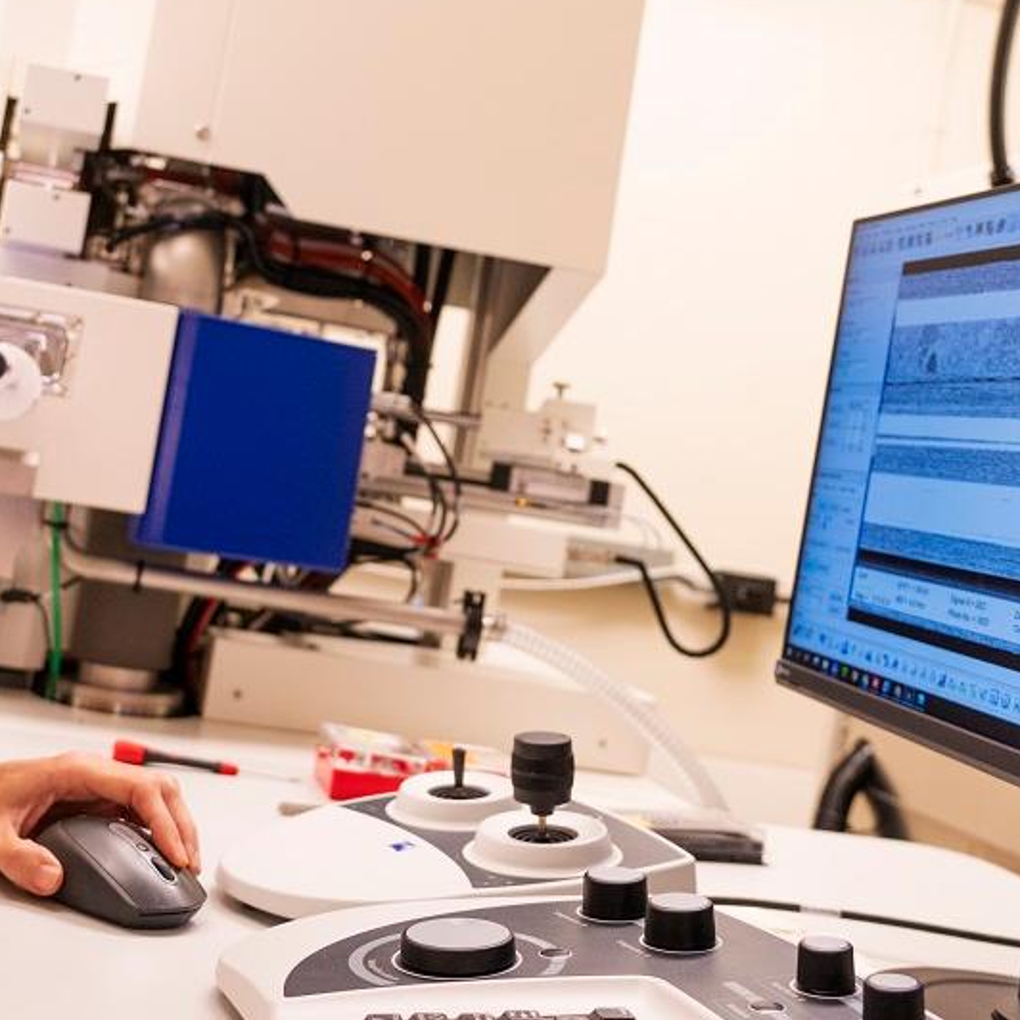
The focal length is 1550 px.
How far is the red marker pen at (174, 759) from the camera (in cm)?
128.9
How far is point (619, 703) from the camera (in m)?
1.588
